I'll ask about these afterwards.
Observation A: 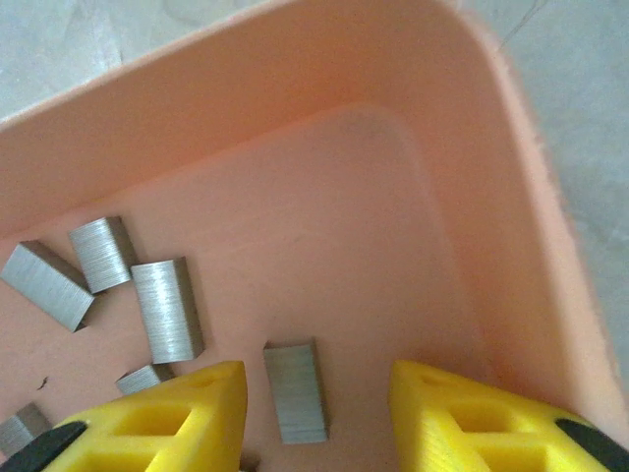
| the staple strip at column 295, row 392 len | 26 millimetres |
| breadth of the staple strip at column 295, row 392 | 13 millimetres |
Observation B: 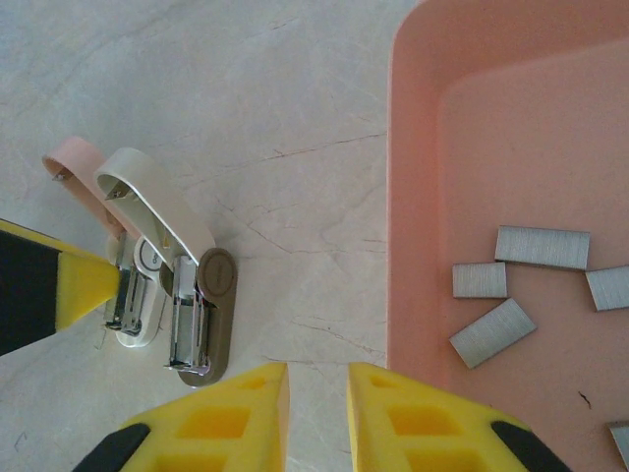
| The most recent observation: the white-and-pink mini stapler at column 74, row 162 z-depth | 166 millimetres |
